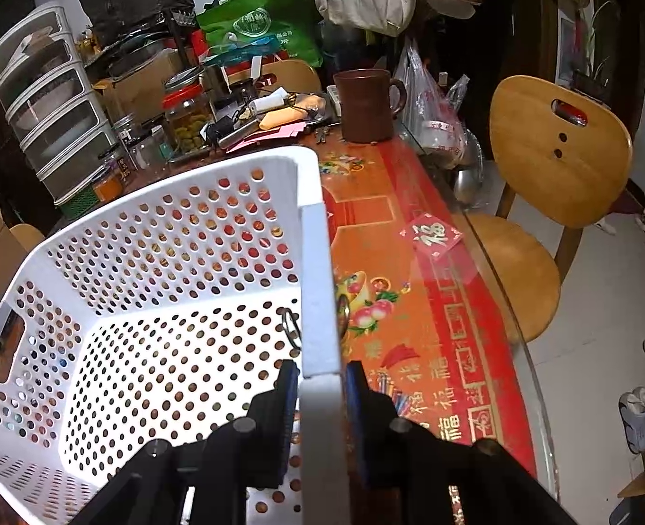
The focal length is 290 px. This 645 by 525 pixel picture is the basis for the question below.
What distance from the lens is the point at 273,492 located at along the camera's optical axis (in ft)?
0.439

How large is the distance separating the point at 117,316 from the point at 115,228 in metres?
0.121

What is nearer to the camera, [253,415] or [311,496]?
[311,496]

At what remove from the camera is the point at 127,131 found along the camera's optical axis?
20.01 inches

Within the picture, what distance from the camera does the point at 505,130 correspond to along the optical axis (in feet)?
2.024

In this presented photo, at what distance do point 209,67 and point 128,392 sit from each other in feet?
2.116

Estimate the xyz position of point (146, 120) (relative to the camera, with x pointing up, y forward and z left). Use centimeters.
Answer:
(54.2, 83.1, 63.6)

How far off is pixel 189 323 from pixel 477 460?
241 mm

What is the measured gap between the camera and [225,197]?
18.7 centimetres

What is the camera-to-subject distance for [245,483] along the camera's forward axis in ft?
0.182

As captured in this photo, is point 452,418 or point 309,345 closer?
point 309,345

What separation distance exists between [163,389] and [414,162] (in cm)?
40.8

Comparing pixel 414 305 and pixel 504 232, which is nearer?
pixel 414 305

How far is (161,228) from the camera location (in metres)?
0.202

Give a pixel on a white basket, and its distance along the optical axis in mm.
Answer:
(143,309), 255 mm

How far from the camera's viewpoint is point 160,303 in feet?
0.824

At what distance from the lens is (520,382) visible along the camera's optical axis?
166 millimetres

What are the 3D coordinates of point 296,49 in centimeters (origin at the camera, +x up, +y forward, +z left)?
(74.9, 81.2, 8.7)
